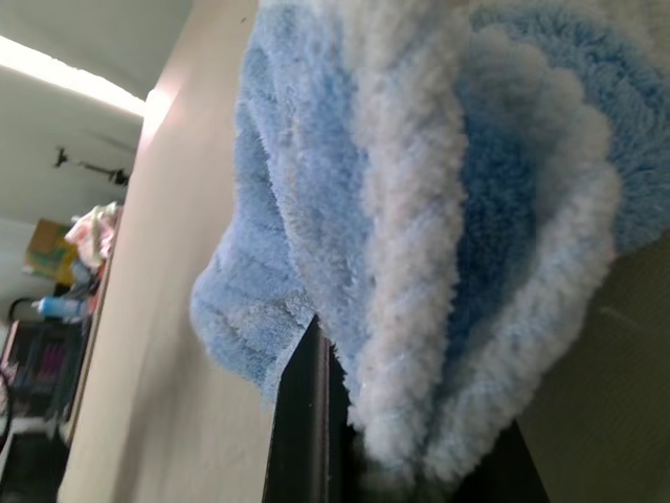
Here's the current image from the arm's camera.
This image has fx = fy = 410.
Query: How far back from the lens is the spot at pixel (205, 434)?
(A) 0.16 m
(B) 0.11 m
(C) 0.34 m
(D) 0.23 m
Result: D
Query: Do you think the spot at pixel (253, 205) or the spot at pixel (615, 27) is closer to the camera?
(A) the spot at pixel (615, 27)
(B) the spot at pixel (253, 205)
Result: A
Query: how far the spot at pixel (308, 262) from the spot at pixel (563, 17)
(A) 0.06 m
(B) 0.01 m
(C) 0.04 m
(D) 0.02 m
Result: A
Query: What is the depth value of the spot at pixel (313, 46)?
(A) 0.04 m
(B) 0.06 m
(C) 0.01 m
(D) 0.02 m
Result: B
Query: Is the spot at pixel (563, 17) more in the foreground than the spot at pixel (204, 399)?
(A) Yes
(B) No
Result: A
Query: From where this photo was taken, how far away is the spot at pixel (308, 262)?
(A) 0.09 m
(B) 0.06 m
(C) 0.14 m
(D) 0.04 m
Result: B
